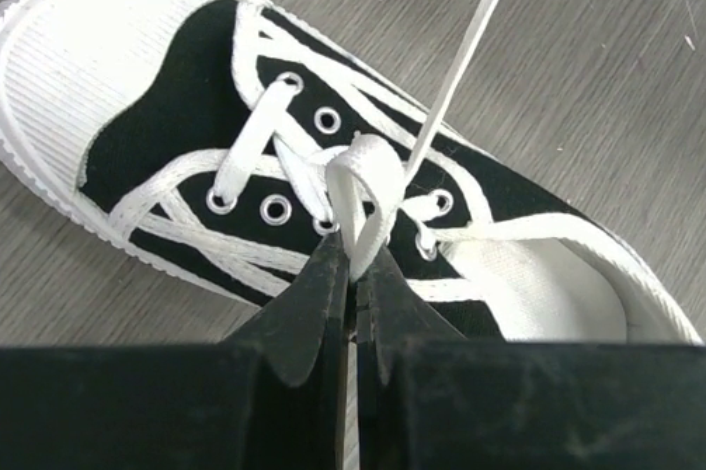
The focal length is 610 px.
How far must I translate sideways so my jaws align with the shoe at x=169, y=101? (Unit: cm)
5.2cm to the left.
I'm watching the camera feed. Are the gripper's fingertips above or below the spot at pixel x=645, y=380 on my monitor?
Above.
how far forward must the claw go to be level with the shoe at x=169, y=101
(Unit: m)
0.048m.
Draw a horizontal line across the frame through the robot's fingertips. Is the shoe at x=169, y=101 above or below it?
Above.
